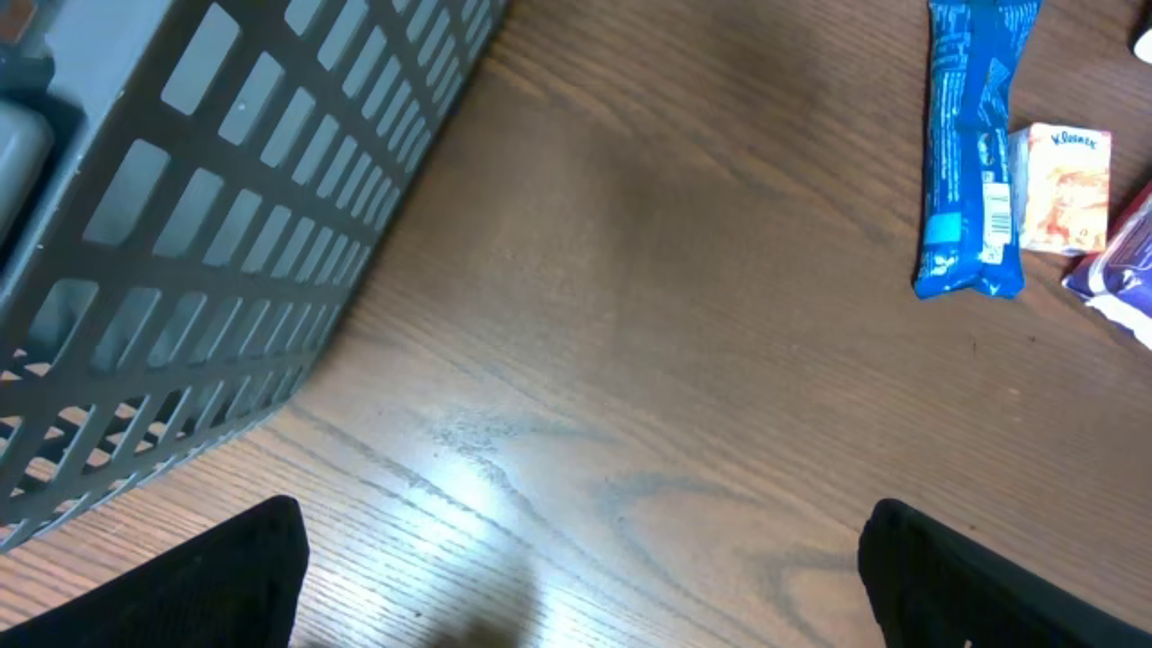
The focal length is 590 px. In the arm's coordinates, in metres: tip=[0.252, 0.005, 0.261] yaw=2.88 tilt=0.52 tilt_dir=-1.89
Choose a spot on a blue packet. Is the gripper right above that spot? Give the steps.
Blue packet: at (981, 27)
Spot straight below the gripper: (562, 408)
Error right in the picture ~ 0.258 m
Error up in the picture ~ 0.237 m
Picture right, in the arm's axes = (cos(yaw), sin(yaw)) = (cos(2.88), sin(2.88)) = (-0.966, 0.259)
Picture up, in the arm's axes = (-sin(yaw), cos(yaw)) = (-0.259, -0.966)
Move = error right * picture right + error up * picture up = 0.258 * (-0.966, 0.259) + 0.237 * (-0.259, -0.966) = (-0.311, -0.162) m
Target = tip + move = (0.252, 0.005) + (-0.311, -0.162) = (-0.059, -0.157) m
Distance to move = sqrt((-0.311)**2 + (-0.162)**2) = 0.351 m
Lined up (within 0.02 m)? 0.351 >= 0.02, so no
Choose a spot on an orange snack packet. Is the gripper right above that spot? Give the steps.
Orange snack packet: at (1057, 155)
Spot straight below the gripper: (562, 408)
Error right in the picture ~ 0.300 m
Error up in the picture ~ 0.156 m
Picture right, in the arm's axes = (cos(yaw), sin(yaw)) = (cos(2.88), sin(2.88)) = (-0.966, 0.259)
Picture up, in the arm's axes = (-sin(yaw), cos(yaw)) = (-0.259, -0.966)
Move = error right * picture right + error up * picture up = 0.300 * (-0.966, 0.259) + 0.156 * (-0.259, -0.966) = (-0.330, -0.073) m
Target = tip + move = (0.252, 0.005) + (-0.330, -0.073) = (-0.078, -0.068) m
Distance to move = sqrt((-0.330)**2 + (-0.073)**2) = 0.338 m
Lined up (within 0.02 m)? 0.338 >= 0.02, so no
